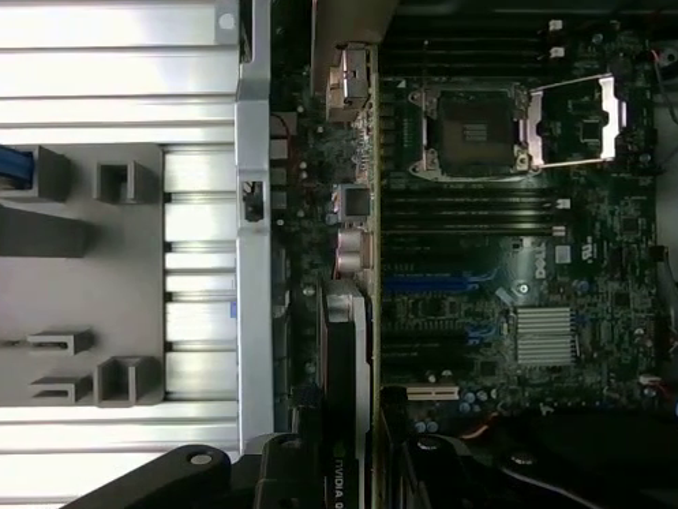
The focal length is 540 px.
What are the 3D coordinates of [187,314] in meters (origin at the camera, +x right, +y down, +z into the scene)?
(-0.122, 0.048, 0.429)

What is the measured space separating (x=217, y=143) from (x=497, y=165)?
0.727 ft

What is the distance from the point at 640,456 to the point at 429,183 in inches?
9.17

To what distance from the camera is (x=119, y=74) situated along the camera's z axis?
1.393 ft

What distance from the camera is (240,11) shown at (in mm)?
277

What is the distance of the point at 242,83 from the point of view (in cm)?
27.3

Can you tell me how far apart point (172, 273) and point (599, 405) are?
35.3cm

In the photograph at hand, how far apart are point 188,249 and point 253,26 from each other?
204 millimetres

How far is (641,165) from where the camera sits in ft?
1.401

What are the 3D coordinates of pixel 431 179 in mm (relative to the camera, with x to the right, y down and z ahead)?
(71, -58, 415)

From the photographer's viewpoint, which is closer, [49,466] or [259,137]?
[259,137]

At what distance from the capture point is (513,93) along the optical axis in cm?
42.0

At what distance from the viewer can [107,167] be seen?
1.266 ft

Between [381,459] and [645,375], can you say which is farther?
[645,375]

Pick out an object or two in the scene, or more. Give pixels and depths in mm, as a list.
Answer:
- motherboard (524,249): 422 mm
- gpu (349,304): 149 mm

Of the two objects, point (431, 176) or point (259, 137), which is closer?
point (259, 137)

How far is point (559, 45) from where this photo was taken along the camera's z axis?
413 mm

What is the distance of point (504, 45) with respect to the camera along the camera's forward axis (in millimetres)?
418
